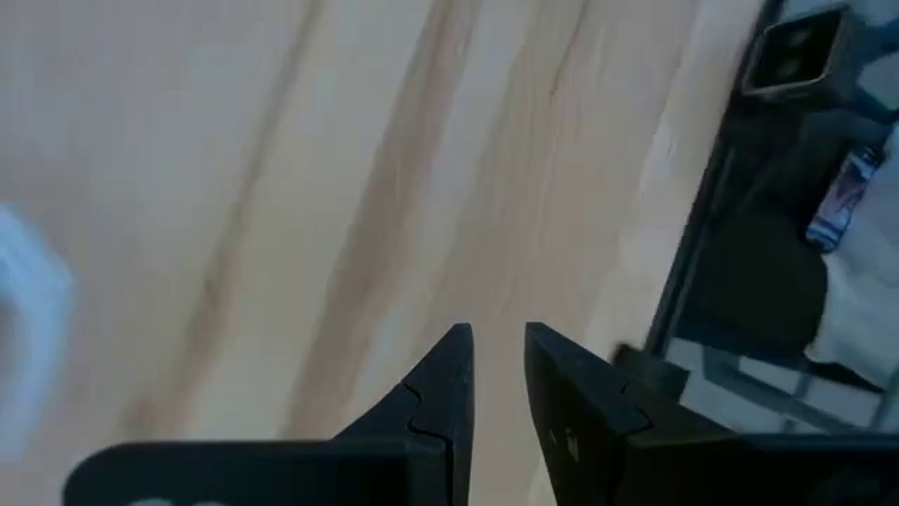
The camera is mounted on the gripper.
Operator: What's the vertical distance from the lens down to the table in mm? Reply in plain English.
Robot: It's 199 mm up.
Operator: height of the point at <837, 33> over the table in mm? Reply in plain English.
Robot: It's 49 mm up.
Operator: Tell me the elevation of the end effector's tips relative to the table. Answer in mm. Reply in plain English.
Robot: I'd estimate 103 mm.
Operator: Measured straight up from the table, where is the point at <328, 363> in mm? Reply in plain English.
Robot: Its height is 0 mm.
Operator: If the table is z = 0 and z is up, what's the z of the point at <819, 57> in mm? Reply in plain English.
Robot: Its height is 46 mm.
